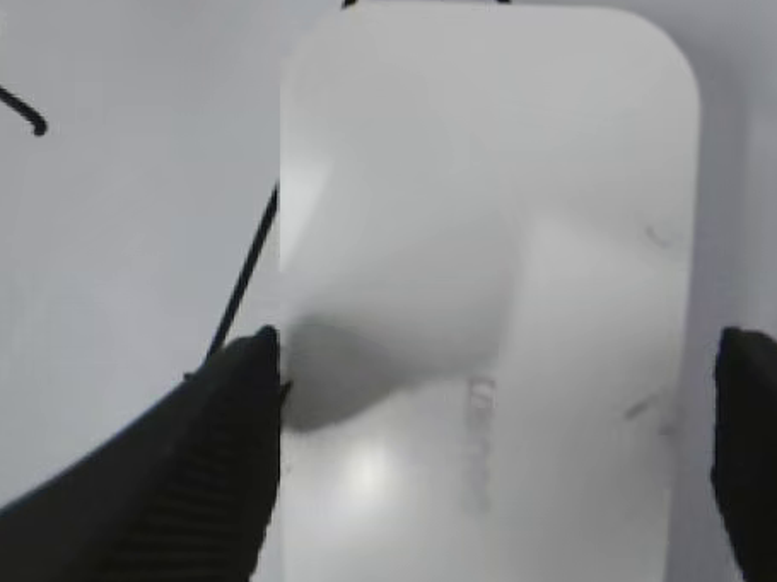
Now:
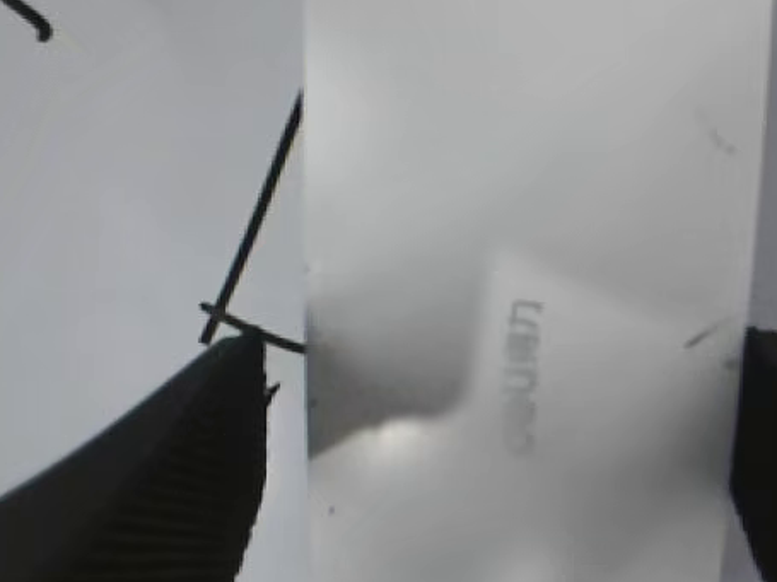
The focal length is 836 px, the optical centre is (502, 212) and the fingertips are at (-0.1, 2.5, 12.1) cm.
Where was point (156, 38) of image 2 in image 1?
[144, 131]
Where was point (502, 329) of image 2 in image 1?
[460, 403]
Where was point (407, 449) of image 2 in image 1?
[372, 506]
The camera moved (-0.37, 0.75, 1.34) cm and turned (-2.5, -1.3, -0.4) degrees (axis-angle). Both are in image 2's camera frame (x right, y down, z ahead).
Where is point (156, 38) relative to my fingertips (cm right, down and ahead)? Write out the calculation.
In image 1: (144, 131)
Lens distortion: small
With the camera's turn undone = (144, 131) rotated by (2.5, 1.3, 0.4) degrees = (165, 93)
Disparity in y = 93 - 38 = 55 px
Pixels from centre = 93 - 212 = -119 px
Depth = (focal length × move down - pixels from centre × move ahead) / disparity = (836 × 0.75 - (-119) × 1.34) / 55 = (627 - (-159.46)) / 55 = 786.46 / 55 = 14.3 cm
Right of the camera = (x - centre x) × depth / focal length = (156 - 502) × 14.3 / 836 = -5.9 cm
Down from the camera = (y - centre y) × depth / focal length = (38 - 212) × 14.3 / 836 = -3.0 cm
From the fingertips = (right, down, depth) - fingertips = (-5.9, -3.0, 14.3) - (-0.1, 2.5, 12.1) = (-5.8, -5.5, 2.2) cm
Would the fingertips close on that exact spot? no
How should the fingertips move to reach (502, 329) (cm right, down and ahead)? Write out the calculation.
In image 1: (460, 403)
Lens distortion: small
With the camera's turn undone = (460, 403) rotated by (2.5, 1.3, 0.4) degrees = (478, 365)
Disparity in y = 365 - 329 = 36 px
Pixels from centre = 365 - 212 = 153 px
Depth = (focal length × move down - pixels from centre × move ahead) / disparity = (836 × 0.75 - 153 × 1.34) / 36 = (627 - 205.02) / 36 = 421.98 / 36 = 11.7 cm
Right of the camera = (x - centre x) × depth / focal length = (502 - 502) × 11.7 / 836 = 0.0 cm
Down from the camera = (y - centre y) × depth / focal length = (329 - 212) × 11.7 / 836 = 1.6 cm
From the fingertips = (right, down, depth) - fingertips = (0.0, 1.6, 11.7) - (-0.1, 2.5, 12.1) = (0.1, -0.9, -0.4) cm
Would the fingertips close on that exact spot? yes
